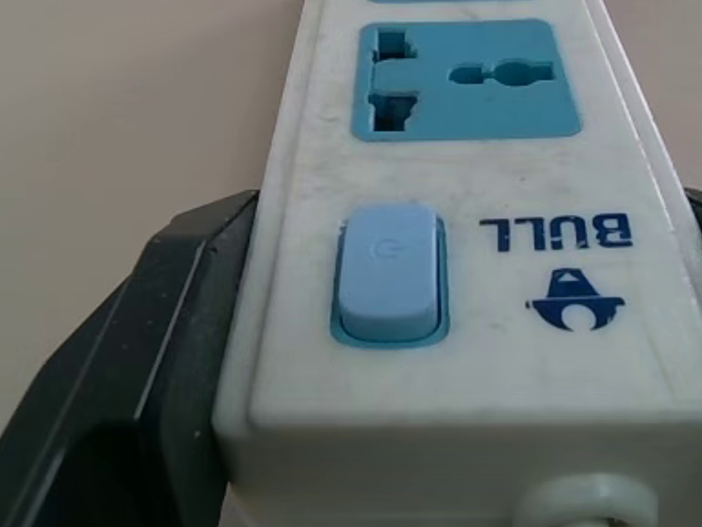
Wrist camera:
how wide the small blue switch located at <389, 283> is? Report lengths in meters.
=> 0.011 meters.
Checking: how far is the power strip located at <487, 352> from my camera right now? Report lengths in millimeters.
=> 73 millimeters.
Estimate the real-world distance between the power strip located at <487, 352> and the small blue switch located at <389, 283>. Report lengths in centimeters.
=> 1.3 centimeters.
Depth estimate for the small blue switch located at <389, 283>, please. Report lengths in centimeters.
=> 7.7 centimeters.
